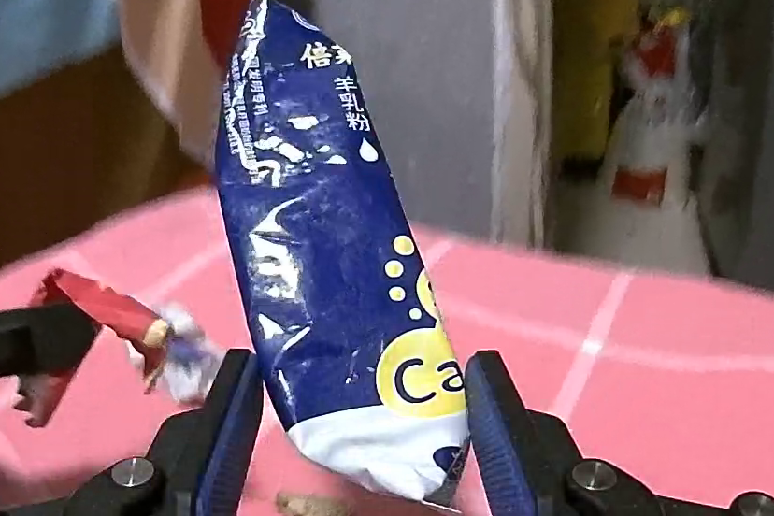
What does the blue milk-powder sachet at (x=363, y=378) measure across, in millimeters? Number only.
42

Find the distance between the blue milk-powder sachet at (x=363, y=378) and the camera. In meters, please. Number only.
0.117

